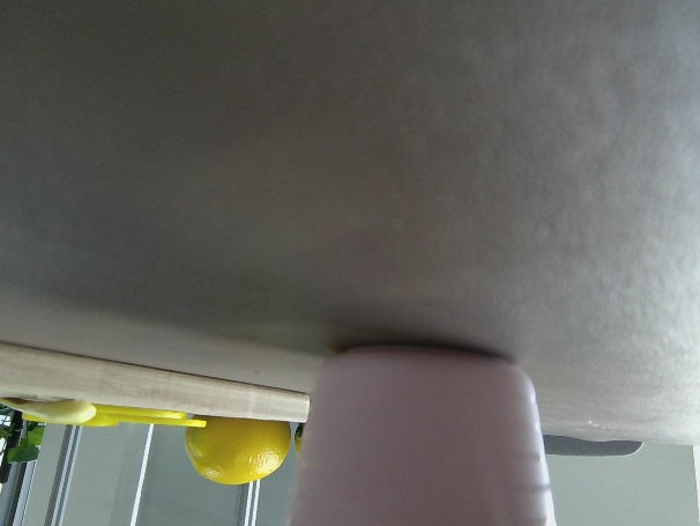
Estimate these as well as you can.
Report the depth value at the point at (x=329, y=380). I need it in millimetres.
127 mm
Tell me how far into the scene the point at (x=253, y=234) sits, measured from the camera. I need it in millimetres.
63 mm
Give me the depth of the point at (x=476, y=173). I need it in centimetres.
4.5 cm
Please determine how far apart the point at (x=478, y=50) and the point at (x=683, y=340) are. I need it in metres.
0.091 m
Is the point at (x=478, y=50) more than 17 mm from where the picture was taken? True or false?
True
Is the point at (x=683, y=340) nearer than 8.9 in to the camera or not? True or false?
True
